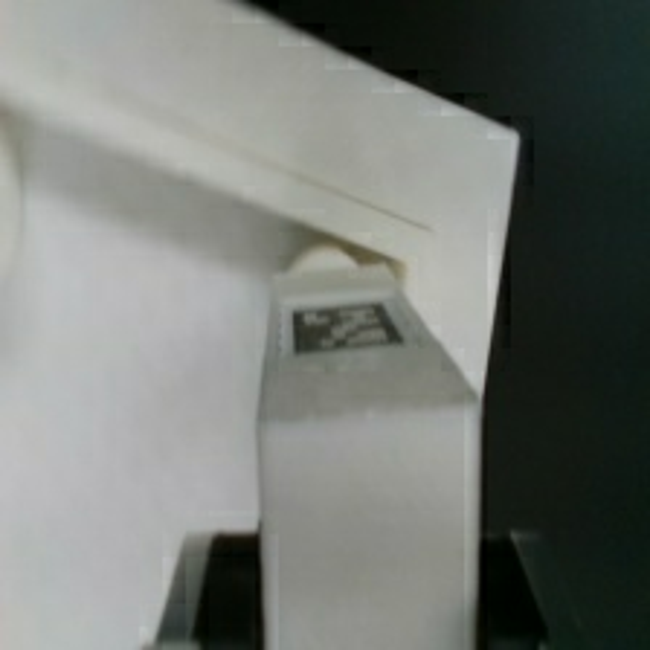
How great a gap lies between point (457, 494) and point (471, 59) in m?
0.112

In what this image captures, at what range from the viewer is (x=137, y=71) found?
119 mm

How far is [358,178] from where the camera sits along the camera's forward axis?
0.410ft

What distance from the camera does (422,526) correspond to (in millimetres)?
65

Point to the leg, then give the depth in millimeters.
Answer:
[372,436], 63 millimeters

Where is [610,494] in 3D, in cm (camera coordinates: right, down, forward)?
(10.3, 3.6, 16.8)

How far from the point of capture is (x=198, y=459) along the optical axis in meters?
0.155

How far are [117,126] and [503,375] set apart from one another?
0.130 m

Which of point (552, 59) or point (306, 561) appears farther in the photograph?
point (552, 59)

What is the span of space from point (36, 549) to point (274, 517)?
5.18 inches

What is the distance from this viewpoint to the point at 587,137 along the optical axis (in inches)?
6.20

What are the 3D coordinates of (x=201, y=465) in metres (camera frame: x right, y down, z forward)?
(-0.043, 0.028, 0.155)

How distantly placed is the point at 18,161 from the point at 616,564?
0.220 metres

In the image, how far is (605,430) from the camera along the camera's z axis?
0.166 meters

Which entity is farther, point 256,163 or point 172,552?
point 172,552

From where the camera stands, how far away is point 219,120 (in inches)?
4.78

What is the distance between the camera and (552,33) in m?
0.154
